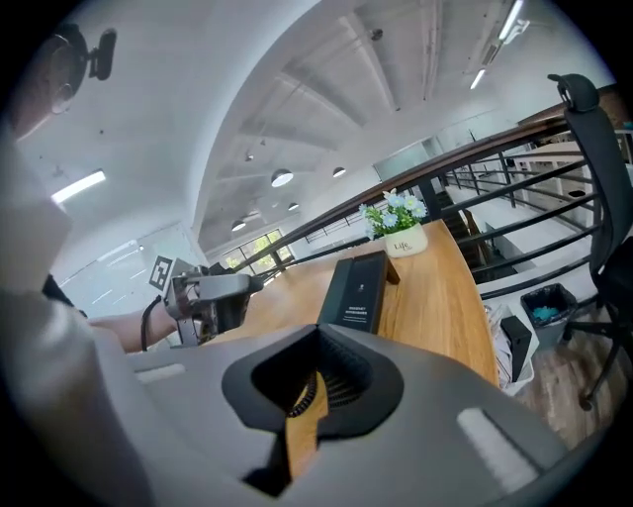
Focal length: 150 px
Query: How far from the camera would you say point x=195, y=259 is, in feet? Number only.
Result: 7.7
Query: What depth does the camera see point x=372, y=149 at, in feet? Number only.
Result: 12.8
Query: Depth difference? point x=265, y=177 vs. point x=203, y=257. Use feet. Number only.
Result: 4.8
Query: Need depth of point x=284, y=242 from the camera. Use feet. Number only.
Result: 3.7
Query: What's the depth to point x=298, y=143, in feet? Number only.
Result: 10.4
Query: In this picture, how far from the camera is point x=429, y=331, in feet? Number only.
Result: 0.6
